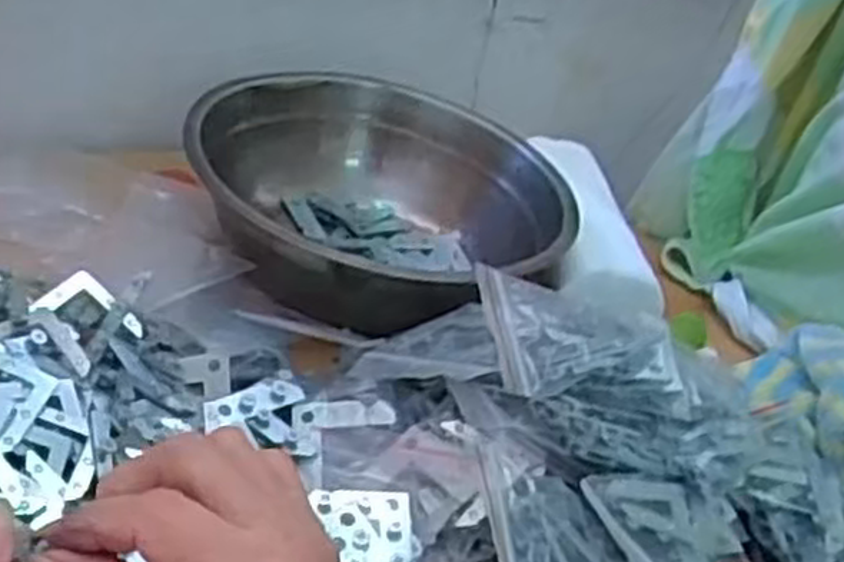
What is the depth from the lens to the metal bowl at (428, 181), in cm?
58.3
